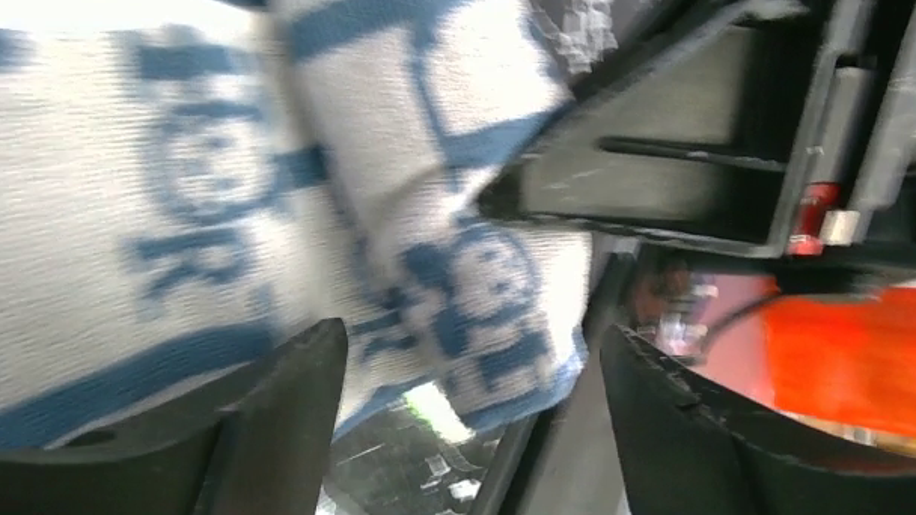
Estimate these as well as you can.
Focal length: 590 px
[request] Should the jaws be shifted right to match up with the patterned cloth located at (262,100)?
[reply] No
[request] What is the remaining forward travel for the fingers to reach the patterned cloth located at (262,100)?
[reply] Roughly 4.5 cm
